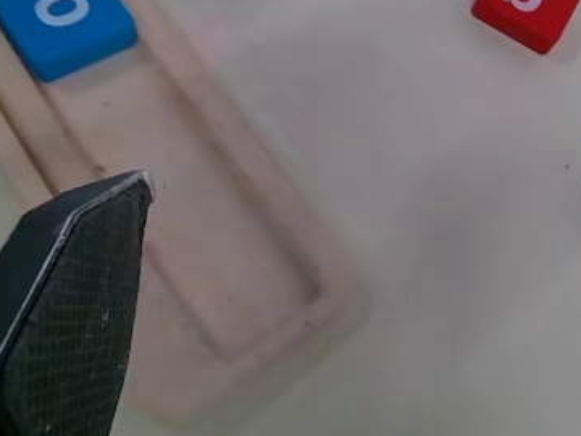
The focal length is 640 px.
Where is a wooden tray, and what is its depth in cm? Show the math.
Position in the image: (247, 275)
Endpoints: (16, 188), (212, 75)
Size in the image = √((212 − 16)² + (188 − 75)²) = 226 px
Real size ≈ 6.3 cm
Depth = focal length × real size ÷ size in the image = 640 × 6.3 ÷ 226 = 17.8 cm
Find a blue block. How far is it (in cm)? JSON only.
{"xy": [62, 16], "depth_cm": 18.6}
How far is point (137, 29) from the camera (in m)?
0.193
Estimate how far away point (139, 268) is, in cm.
9.6
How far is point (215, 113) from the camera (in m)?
0.185
